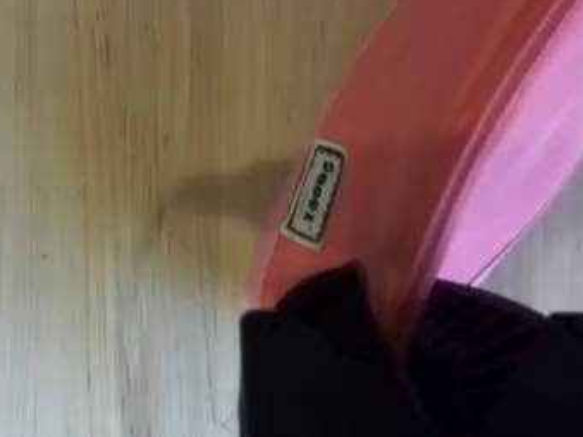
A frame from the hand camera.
Depth estimate for pixel 269,200, please. Measure in mm.

In this image, the depth of pixel 269,200 is roughly 277 mm.

Next, the distance between pixel 86,52 and pixel 191,169. Measure in mm.

Measured point to point, pixel 86,52 and pixel 191,169 are 76 mm apart.

At what distance from the camera does pixel 191,169 appear in mm?

Pixel 191,169 sits 283 mm from the camera.

Tell me the distance from the viewpoint to pixel 86,52. Measure in mm.

The depth of pixel 86,52 is 291 mm.

